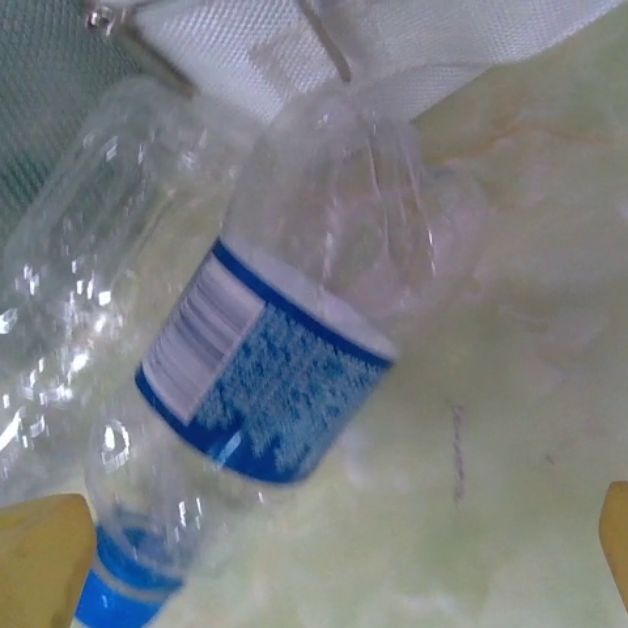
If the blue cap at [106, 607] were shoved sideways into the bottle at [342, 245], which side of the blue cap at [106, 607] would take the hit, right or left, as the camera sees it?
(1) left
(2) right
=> 2
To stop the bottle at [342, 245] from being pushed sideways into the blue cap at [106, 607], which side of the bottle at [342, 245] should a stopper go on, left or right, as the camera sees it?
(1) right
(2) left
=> 2
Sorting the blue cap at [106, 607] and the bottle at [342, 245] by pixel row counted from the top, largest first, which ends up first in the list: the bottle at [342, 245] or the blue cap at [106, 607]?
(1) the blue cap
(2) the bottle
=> 1
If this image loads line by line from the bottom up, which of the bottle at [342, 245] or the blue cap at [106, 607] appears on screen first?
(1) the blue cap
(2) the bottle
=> 1
